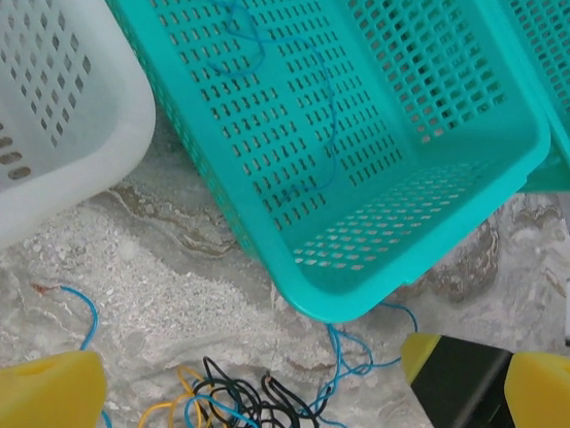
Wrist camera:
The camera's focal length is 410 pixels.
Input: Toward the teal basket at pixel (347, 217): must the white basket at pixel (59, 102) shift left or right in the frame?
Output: Right.
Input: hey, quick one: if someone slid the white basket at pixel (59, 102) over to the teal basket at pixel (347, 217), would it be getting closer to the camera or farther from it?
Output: Farther.
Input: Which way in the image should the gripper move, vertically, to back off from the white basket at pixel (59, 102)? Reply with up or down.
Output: Down.
